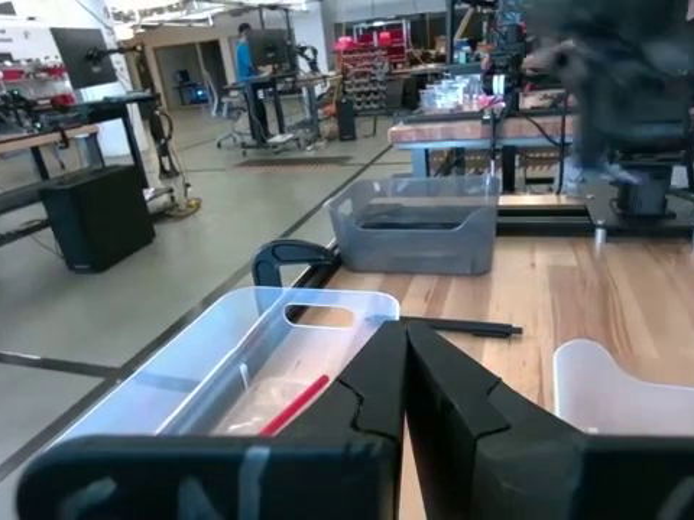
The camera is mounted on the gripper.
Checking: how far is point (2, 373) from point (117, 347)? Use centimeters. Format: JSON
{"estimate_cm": 49}
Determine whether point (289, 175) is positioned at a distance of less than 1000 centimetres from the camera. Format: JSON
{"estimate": true}
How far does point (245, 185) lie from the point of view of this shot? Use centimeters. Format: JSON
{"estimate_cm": 477}
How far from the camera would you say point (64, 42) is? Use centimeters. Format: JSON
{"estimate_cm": 340}
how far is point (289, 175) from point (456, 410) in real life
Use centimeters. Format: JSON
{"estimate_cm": 497}
